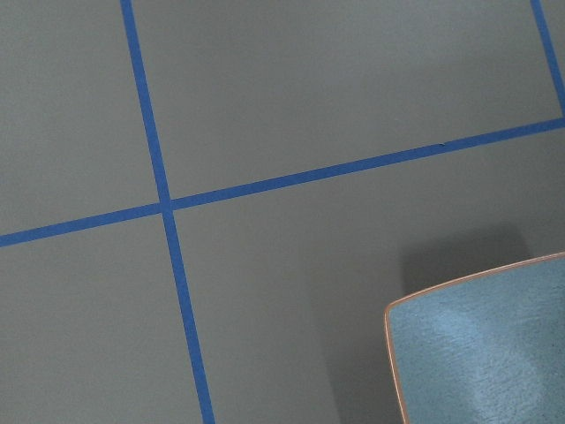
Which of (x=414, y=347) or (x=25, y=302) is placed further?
(x=25, y=302)

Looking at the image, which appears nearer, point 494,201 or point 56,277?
point 56,277

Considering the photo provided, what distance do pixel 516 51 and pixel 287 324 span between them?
1.159 ft

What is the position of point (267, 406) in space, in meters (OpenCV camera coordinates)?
(-0.014, 0.173, 0.367)

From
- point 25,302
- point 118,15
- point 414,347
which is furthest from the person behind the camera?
point 118,15

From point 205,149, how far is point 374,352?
0.24 meters

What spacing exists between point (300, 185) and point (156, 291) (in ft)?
0.54

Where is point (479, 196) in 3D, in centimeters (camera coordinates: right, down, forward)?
(19.0, -1.7, 39.5)

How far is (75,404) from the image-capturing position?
35.9cm

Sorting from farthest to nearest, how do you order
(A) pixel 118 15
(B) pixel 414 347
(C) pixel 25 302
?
1. (A) pixel 118 15
2. (C) pixel 25 302
3. (B) pixel 414 347

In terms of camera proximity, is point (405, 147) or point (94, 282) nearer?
point (94, 282)

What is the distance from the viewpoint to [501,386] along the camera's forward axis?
33.7 cm

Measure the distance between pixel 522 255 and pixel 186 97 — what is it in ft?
1.16

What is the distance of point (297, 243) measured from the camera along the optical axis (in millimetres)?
382

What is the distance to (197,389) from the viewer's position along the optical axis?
366 mm

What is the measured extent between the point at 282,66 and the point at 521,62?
0.24 meters

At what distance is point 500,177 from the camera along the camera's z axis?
39.7 centimetres

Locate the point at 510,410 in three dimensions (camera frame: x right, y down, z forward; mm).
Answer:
(187, 161, 334)

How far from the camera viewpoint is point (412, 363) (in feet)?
1.06

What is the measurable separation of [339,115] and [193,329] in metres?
0.24

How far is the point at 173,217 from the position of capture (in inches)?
14.88

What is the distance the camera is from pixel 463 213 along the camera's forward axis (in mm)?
392

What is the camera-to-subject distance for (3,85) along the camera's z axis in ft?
1.25
